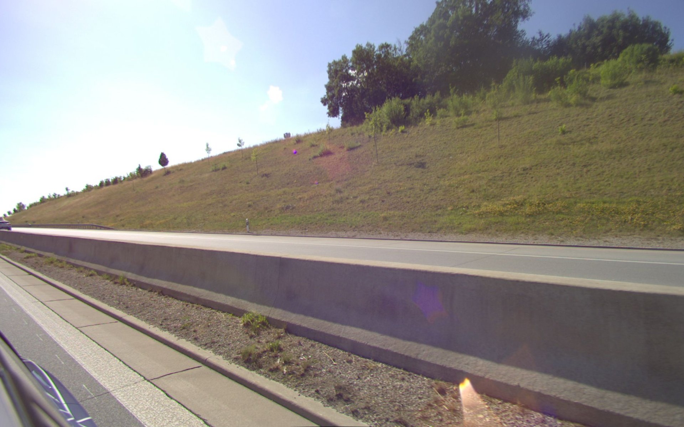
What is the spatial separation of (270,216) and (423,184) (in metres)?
13.7

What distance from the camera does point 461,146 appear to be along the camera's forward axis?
30.6 meters

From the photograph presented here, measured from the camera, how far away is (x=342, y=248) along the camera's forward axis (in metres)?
14.3

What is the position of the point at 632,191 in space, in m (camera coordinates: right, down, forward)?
(13.32, -0.90, 16.01)

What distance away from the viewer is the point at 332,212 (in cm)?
2697

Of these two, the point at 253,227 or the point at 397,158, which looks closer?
the point at 253,227

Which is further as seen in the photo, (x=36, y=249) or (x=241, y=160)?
(x=241, y=160)

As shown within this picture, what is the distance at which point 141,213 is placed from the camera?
5528 cm

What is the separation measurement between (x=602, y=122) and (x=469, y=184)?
11.1m

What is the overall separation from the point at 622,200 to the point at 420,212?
31.6ft

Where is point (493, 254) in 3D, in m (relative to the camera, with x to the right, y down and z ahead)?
(4.92, 1.28, 11.17)

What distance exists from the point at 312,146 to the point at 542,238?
45.7 meters

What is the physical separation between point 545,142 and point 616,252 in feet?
53.8

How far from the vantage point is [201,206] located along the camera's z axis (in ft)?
147

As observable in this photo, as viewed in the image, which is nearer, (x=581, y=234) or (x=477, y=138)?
(x=581, y=234)

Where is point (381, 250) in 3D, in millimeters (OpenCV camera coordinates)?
(1621, 1359, 12937)

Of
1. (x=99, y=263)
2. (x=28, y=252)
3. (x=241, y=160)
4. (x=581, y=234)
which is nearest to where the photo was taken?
(x=99, y=263)

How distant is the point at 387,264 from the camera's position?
30.3ft

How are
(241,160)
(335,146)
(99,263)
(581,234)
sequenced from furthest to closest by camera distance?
(241,160)
(335,146)
(581,234)
(99,263)

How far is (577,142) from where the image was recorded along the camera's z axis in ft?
75.4

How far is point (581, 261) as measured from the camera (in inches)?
353

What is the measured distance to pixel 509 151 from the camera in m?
25.5

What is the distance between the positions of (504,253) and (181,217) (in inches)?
1564
